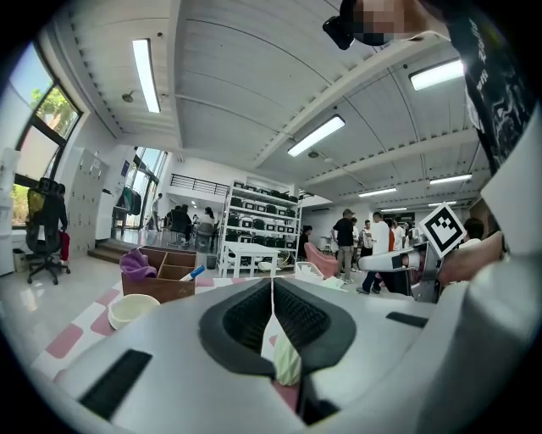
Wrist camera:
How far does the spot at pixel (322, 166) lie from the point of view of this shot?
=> 3.22 meters
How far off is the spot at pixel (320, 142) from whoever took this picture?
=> 2.32 meters
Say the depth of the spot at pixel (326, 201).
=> 4.97 meters
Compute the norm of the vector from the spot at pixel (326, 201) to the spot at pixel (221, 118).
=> 4.57 meters
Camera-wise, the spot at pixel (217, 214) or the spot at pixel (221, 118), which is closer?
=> the spot at pixel (221, 118)
